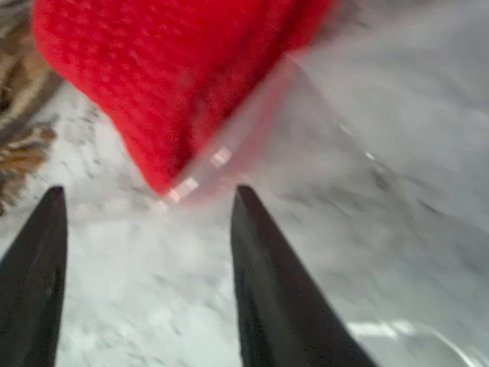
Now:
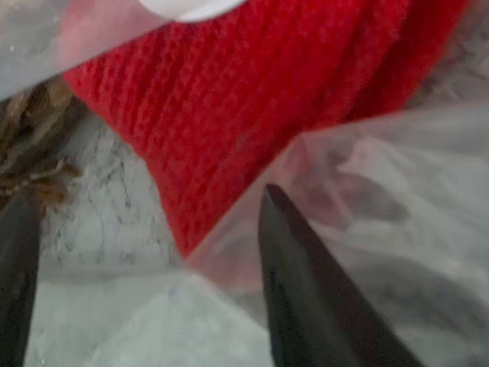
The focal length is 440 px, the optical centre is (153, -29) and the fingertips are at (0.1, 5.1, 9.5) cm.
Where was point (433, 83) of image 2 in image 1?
[330, 33]
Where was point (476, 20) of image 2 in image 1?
out of view
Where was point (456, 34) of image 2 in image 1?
out of view
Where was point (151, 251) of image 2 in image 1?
[118, 198]
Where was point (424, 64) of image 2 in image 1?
[321, 17]
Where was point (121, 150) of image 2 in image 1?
[90, 115]
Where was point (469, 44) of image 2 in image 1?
out of view
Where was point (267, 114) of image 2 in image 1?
[202, 56]
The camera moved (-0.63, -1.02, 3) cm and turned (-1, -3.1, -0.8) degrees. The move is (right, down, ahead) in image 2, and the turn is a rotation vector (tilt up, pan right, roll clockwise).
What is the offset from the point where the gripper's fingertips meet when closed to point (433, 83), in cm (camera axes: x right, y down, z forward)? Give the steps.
Same point in image 1: (330, 33)
Lens distortion: small
Without the rotation = (330, 33) rotated by (1, 3.1, 0.8) degrees = (357, 29)
Parallax in x = 357 - 433 = -76 px
Pixels from centre = 357 - 153 = 204 px
Depth = (focal length * move right - pixels from centre * move ahead) / parallax = (440 * (-0.63) - 204 * 3) / (-76) = (-277.2 - 612) / (-76) = -889.2 / (-76) = 11.7 cm
Right of the camera ~ 7.5 cm
Down from the camera ~ 2.8 cm
Offset = (right, down, depth) - fingertips = (7.5, 2.8, 11.7) - (0.1, 5.1, 9.5) = (7.4, -2.3, 2.2) cm
Between the fingers? no
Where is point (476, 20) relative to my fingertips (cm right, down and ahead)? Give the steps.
Same point in image 1: out of view, so can't triangulate
Depth ~ 11.6 cm
Right of the camera = (x - centre x) * depth / focal length = (476 - 153) * 11.6 / 440 = 8.5 cm
Down from the camera = (y - centre y) * depth / focal length = (20 - (-29)) * 11.6 / 440 = 1.3 cm
Offset = (right, down, depth) - fingertips = (8.5, 1.3, 11.6) - (0.1, 5.1, 9.5) = (8.4, -3.8, 2.1) cm
Between the fingers? no
